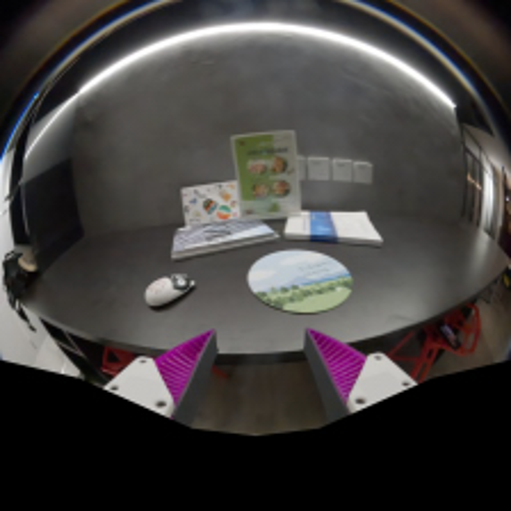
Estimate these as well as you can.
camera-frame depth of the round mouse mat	387 millimetres
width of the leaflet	205 millimetres
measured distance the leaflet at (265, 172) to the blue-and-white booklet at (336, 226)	298 millimetres
